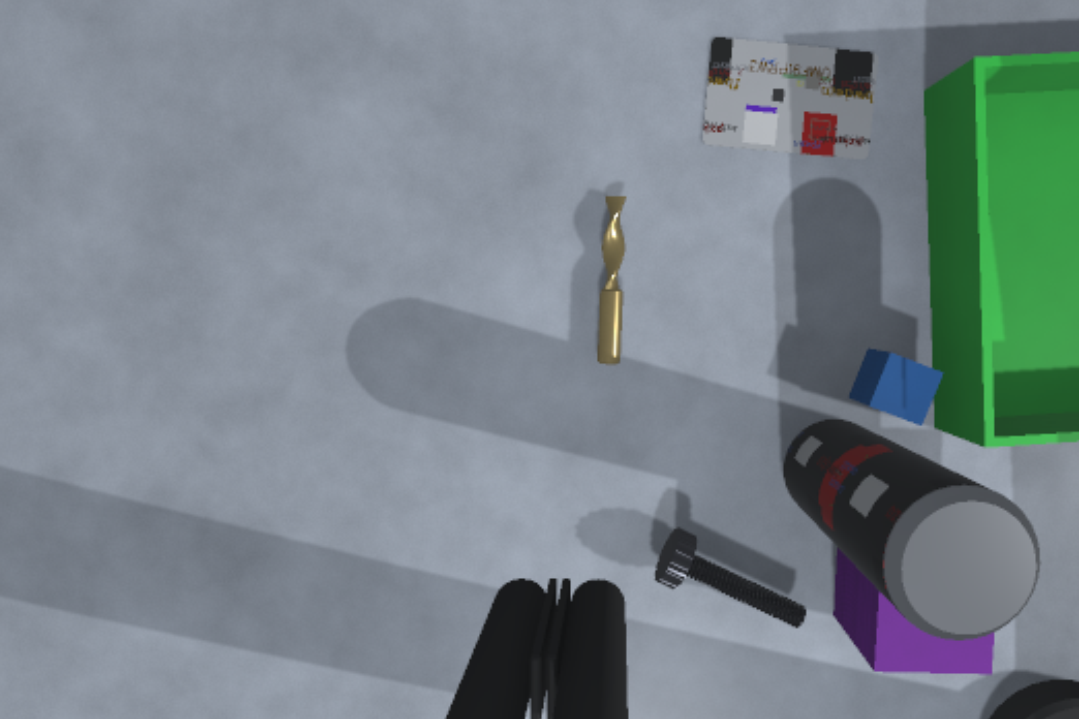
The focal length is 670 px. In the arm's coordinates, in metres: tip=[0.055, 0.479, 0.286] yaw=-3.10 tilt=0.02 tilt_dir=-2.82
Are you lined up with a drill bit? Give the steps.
Drill bit: pixel (610, 288)
Spot straight below the gripper: (588, 405)
Error right in the image ≈ 0.011 m
Error up in the image ≈ 0.062 m
Image right, in the arm's axes = (cos(yaw), sin(yaw)) = (cos(-3.10), sin(-3.10)) = (-0.999, -0.042)
Image up, in the arm's axes = (-sin(yaw), cos(yaw)) = (0.042, -0.999)
Move = error right × image right + error up × image up = 0.011 × (-0.999, -0.042) + 0.062 × (0.042, -0.999) = (-0.008, -0.062) m
New position = tip + move = (0.055, 0.479) + (-0.008, -0.062) = (0.047, 0.417) m
Distance to move = √((-0.008)² + (-0.062)²) = 0.063 m
Lined up (within 0.02 m)? 0.063 ≥ 0.02, so no
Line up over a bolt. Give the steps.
Bolt: pixel (714, 575)
Spot straight below the gripper: (588, 405)
Error right in the image ≈ 0.064 m
Error up in the image ≈ -0.082 m
Image right, in the arm's axes = (cos(yaw), sin(yaw)) = (cos(-3.10), sin(-3.10)) = (-0.999, -0.042)
Image up, in the arm's axes = (-sin(yaw), cos(yaw)) = (0.042, -0.999)
Move = error right × image right + error up × image up = 0.064 × (-0.999, -0.042) + (-0.082) × (0.042, -0.999) = (-0.067, 0.079) m
New position = tip + move = (0.055, 0.479) + (-0.067, 0.079) = (-0.012, 0.558) m
Distance to move = √((-0.067)² + 0.079²) = 0.104 m
Lined up before the move (within 0.02 m)? 0.104 ≥ 0.02, so no
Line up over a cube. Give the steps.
Cube: pixel (896, 385)
Spot straight below the gripper: (588, 405)
Error right in the image ≈ 0.149 m
Error up in the image ≈ 0.016 m
Image right, in the arm's axes = (cos(yaw), sin(yaw)) = (cos(-3.10), sin(-3.10)) = (-0.999, -0.042)
Image up, in the arm's axes = (-sin(yaw), cos(yaw)) = (0.042, -0.999)
Move = error right × image right + error up × image up = 0.149 × (-0.999, -0.042) + 0.016 × (0.042, -0.999) = (-0.148, -0.022) m
New position = tip + move = (0.055, 0.479) + (-0.148, -0.022) = (-0.093, 0.457) m
Distance to move = √((-0.148)² + (-0.022)²) = 0.150 m
Lined up before the move (within 0.02 m)? 0.150 ≥ 0.02, so no
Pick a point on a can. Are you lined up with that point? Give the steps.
Can: pixel (916, 529)
Spot straight below the gripper: (588, 405)
Error right in the image ≈ 0.110 m
Error up in the image ≈ -0.019 m
Image right, in the arm's axes = (cos(yaw), sin(yaw)) = (cos(-3.10), sin(-3.10)) = (-0.999, -0.042)
Image up, in the arm's axes = (-sin(yaw), cos(yaw)) = (0.042, -0.999)
Move = error right × image right + error up × image up = 0.110 × (-0.999, -0.042) + (-0.019) × (0.042, -0.999) = (-0.111, 0.014) m
New position = tip + move = (0.055, 0.479) + (-0.111, 0.014) = (-0.056, 0.493) m
Distance to move = √((-0.111)² + 0.014²) = 0.112 m
Lined up (within 0.02 m)? 0.112 ≥ 0.02, so no
